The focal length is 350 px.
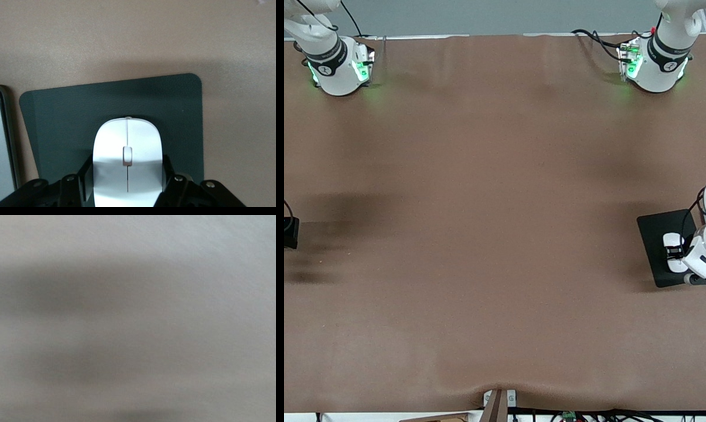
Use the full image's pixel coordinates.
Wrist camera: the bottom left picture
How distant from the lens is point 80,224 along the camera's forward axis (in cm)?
18.8

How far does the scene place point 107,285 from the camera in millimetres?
193

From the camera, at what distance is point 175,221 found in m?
0.19

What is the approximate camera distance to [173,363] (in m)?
0.20

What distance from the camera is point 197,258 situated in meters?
0.19

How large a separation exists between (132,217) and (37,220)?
0.05 m

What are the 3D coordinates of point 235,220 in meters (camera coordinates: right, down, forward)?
(0.049, -0.049, 0.187)

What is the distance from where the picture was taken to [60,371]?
20.1 cm

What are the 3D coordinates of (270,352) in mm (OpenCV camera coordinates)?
(72, 19, 198)

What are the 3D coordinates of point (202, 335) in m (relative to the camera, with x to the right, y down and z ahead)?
(0.035, 0.010, 0.197)

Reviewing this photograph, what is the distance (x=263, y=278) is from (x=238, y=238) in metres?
0.02

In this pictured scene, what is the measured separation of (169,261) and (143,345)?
48 mm

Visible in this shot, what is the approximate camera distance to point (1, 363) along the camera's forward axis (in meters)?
0.20

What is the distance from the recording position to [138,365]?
0.20 m

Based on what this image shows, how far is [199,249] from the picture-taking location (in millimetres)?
190

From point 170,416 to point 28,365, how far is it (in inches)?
3.53

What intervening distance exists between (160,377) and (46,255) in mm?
94

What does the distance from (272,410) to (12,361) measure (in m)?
0.15
